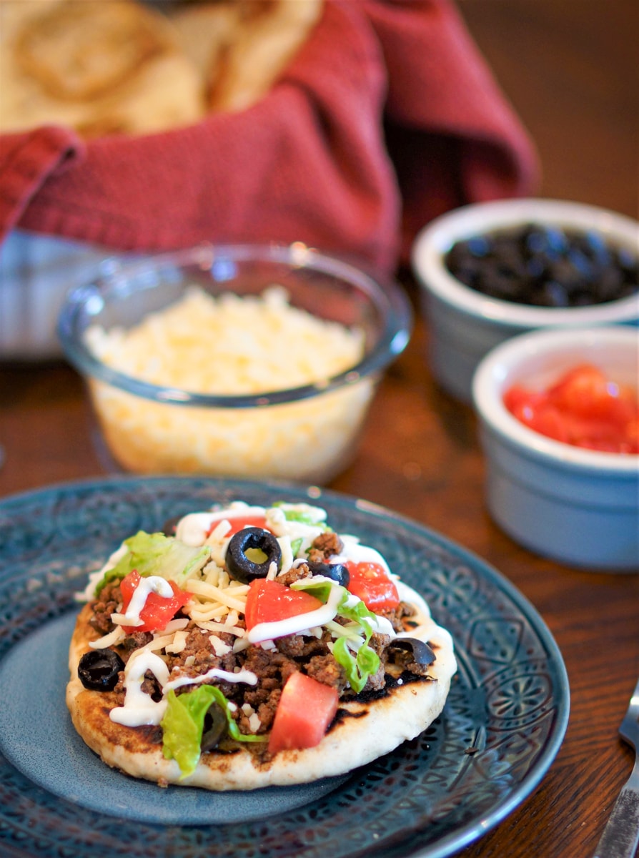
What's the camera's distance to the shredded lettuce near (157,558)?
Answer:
41 cm.
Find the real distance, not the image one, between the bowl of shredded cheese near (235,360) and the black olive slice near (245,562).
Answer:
15 cm.
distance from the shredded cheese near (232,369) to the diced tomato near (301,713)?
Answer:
19 cm.
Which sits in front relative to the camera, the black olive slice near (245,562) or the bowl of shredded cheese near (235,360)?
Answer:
The black olive slice.
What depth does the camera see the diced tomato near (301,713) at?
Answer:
37 cm.
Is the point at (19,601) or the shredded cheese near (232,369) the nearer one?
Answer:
The point at (19,601).
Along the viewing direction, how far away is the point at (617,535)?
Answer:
48 cm.
